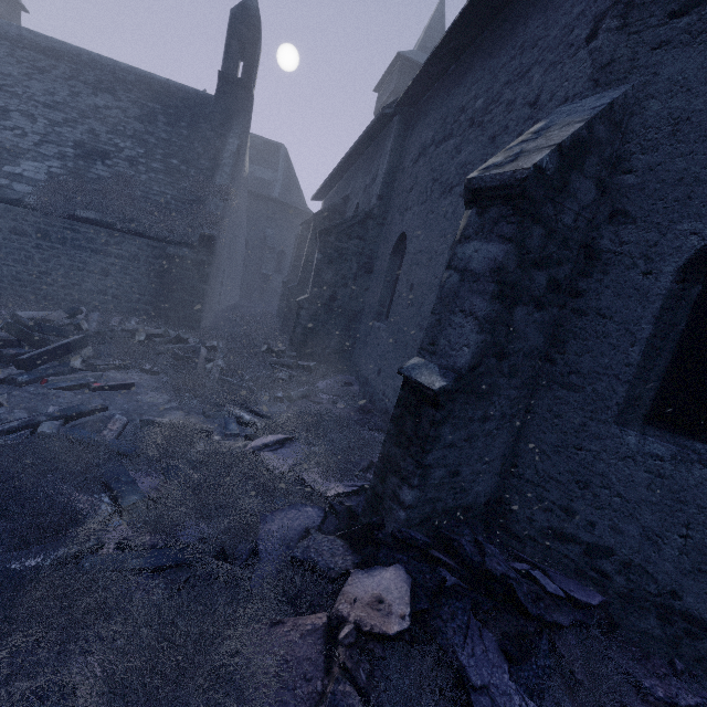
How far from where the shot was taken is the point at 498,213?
10.0ft

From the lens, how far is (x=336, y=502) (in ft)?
13.5

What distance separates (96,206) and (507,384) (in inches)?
453

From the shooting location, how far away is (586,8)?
12.2ft

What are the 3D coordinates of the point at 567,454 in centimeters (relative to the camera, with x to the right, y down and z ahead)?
(221, 104, 365)

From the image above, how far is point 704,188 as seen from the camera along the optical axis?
3033mm

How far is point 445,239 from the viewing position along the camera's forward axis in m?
5.80

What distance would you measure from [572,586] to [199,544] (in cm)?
360

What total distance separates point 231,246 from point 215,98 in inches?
239

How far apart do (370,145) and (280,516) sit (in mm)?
11184

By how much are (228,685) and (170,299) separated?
10.2 metres

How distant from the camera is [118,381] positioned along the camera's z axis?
6.53 m

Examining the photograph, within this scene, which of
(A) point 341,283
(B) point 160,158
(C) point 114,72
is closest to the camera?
(A) point 341,283

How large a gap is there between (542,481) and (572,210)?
8.95 ft

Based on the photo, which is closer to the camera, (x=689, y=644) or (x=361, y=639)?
(x=361, y=639)

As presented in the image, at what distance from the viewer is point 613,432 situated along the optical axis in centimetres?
342

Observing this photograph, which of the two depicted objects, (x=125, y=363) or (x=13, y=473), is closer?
(x=13, y=473)

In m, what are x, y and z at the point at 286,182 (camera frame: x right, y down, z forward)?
(-4.93, -12.58, 26.06)

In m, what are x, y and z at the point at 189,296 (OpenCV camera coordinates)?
(-4.91, -1.70, 10.57)

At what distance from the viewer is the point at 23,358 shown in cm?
585

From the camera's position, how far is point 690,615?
311 centimetres

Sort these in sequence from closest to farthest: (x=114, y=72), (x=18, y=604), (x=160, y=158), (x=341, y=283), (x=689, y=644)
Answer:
1. (x=18, y=604)
2. (x=689, y=644)
3. (x=341, y=283)
4. (x=160, y=158)
5. (x=114, y=72)

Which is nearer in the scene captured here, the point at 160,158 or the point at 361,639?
the point at 361,639
